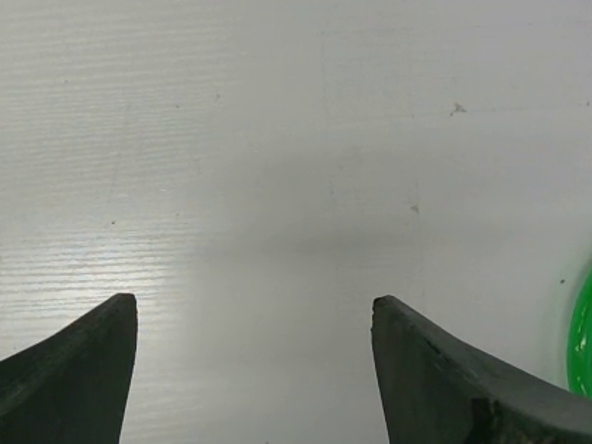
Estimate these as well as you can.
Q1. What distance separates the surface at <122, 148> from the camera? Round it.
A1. Approximately 30 centimetres

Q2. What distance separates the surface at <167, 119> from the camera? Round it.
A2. Approximately 30 centimetres

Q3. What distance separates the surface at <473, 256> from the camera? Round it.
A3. Approximately 32 centimetres

